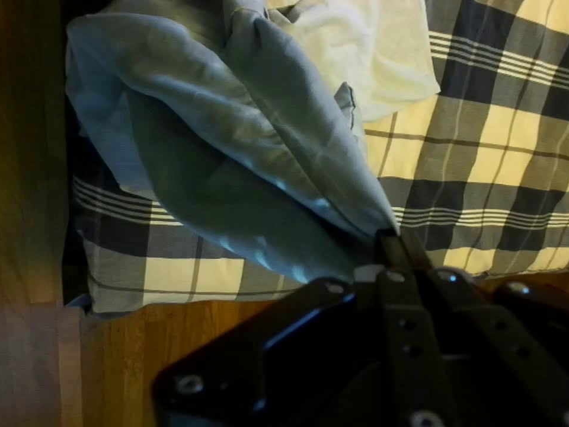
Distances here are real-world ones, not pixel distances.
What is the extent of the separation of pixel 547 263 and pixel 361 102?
769 mm

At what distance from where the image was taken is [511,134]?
2.856ft

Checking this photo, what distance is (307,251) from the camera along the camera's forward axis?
7.15 inches

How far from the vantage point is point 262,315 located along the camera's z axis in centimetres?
10.9

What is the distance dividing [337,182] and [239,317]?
5.233 ft

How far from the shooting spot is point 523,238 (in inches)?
40.25

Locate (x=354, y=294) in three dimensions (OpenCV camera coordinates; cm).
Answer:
(2.0, 2.3, 12.3)

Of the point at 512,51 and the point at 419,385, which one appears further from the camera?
the point at 512,51

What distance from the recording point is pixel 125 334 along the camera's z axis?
4.988 feet

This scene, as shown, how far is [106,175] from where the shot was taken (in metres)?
0.650

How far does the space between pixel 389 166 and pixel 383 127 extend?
0.079m

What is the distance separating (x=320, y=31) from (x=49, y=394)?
150.1 centimetres

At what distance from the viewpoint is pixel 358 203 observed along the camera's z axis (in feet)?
0.552

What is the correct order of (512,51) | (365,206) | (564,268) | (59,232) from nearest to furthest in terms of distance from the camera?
(365,206) → (512,51) → (564,268) → (59,232)

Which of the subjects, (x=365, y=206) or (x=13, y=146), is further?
(x=13, y=146)

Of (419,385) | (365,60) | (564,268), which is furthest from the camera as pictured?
(564,268)

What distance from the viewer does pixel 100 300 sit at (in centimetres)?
77.2

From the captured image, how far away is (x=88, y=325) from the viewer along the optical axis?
1.454 meters

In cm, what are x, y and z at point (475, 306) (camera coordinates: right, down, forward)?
(4.6, 2.3, 10.3)

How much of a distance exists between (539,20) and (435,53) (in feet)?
0.809

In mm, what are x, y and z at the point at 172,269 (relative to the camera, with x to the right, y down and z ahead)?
(-188, 94, 745)

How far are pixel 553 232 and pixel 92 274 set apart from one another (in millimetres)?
1043
